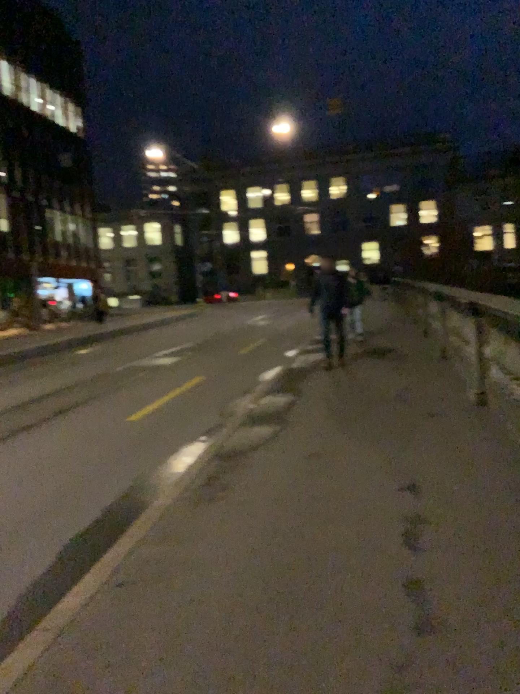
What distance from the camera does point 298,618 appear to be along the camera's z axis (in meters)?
2.59

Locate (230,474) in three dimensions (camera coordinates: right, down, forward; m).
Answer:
(-0.23, 1.10, 4.72)

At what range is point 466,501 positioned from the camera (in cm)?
358

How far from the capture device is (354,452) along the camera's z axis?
4.89 metres

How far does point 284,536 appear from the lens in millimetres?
3410

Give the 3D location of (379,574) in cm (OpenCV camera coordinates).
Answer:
(59, 116, 286)

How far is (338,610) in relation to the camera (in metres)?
2.61

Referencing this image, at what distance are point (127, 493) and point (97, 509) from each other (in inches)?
12.8

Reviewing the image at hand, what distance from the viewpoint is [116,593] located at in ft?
9.80

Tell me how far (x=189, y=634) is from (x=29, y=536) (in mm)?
1945

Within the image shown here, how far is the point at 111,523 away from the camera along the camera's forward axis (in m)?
4.09

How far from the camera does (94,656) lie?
2.48 meters

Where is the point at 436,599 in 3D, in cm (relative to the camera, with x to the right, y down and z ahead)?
(79, 116, 259)

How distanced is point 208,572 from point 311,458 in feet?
6.44

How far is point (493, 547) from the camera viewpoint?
298 cm
